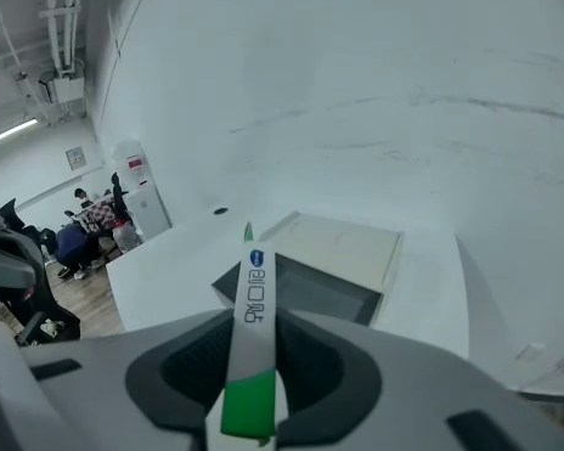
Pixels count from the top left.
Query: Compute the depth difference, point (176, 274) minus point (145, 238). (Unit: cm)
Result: -100.7 centimeters
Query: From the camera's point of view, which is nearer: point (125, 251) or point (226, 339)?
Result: point (226, 339)
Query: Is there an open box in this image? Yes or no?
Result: yes
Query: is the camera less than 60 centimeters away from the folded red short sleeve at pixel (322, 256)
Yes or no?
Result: This photo doesn't show any folded red short sleeve.
